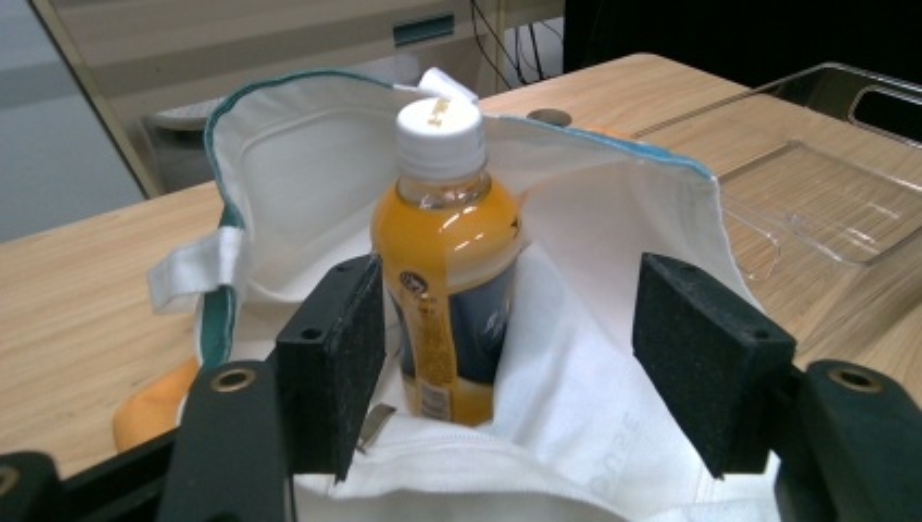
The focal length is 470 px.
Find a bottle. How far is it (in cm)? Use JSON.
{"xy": [446, 238], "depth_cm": 16.6}
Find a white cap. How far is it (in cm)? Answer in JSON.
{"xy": [440, 125], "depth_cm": 15.2}
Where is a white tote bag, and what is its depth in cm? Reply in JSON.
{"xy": [581, 455], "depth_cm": 21.3}
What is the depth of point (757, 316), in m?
0.074
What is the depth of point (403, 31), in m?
1.458
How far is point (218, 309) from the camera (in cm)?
19.1
